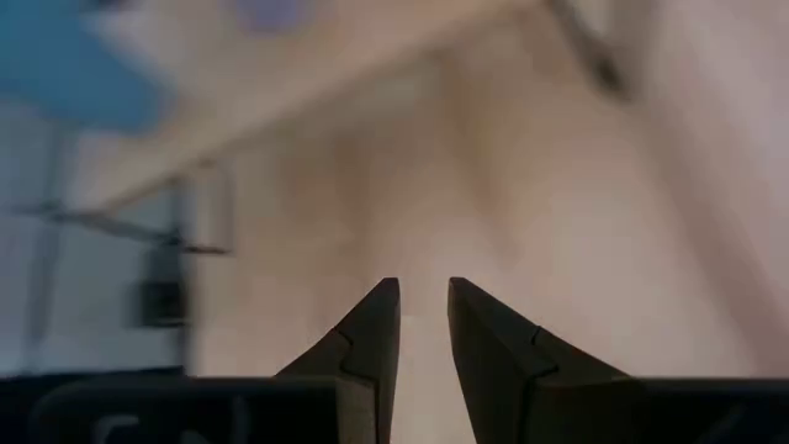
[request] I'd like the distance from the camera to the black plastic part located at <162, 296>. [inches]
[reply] 15.7 inches
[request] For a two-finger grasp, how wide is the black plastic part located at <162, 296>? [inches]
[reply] 1.7 inches
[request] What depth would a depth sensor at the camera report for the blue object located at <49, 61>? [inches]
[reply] 9.2 inches
